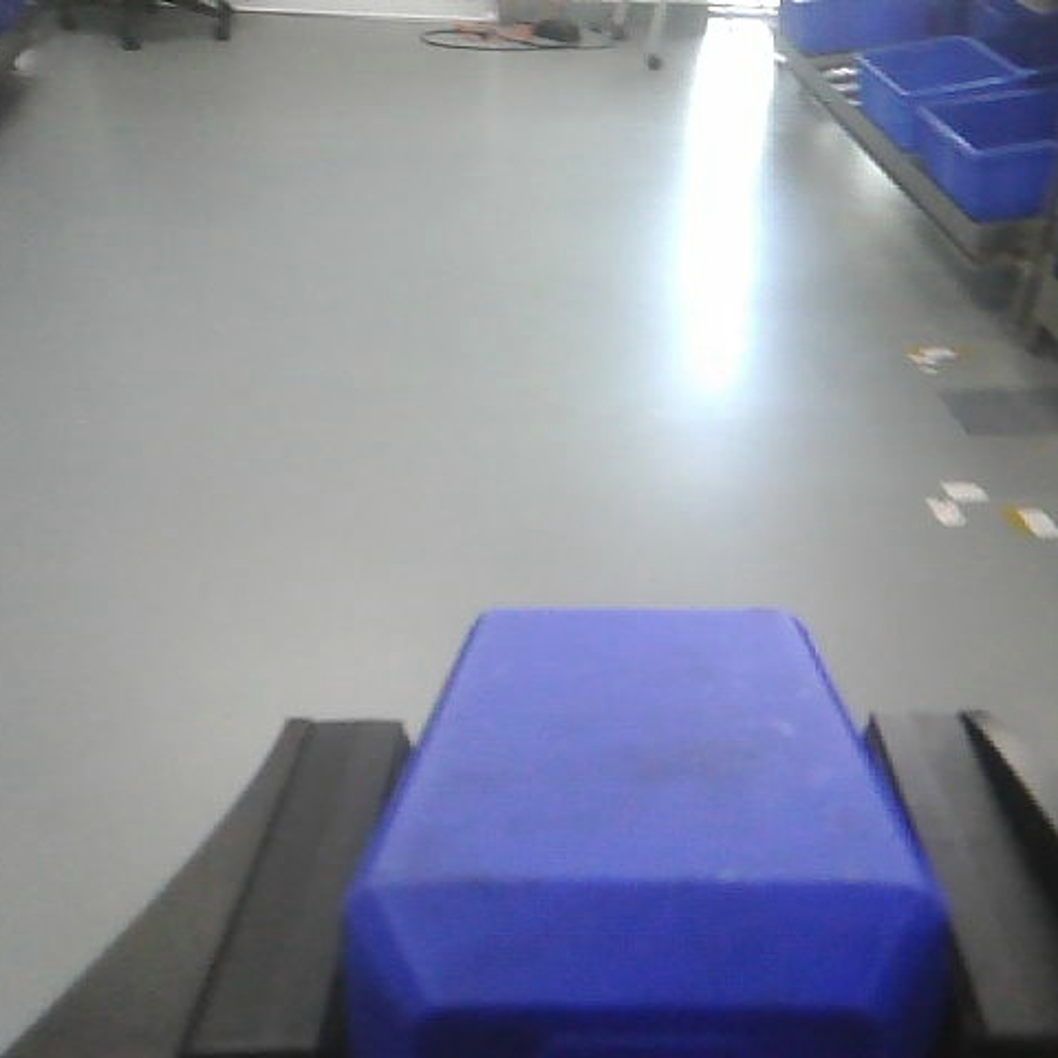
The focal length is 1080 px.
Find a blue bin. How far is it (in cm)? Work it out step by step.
Position in the image: (644, 849)
Edge pixels: (375, 834), (911, 834)
Size in the image = 911 - 375 = 536 px
Physical size: about 4.2 cm
Distance from the camera = focal length * physical size / size in the image = 1080 * 4.2 / 536 = 8.5 cm
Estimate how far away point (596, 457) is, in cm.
194.9
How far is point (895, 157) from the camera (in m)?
2.712
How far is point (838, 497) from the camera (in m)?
1.884
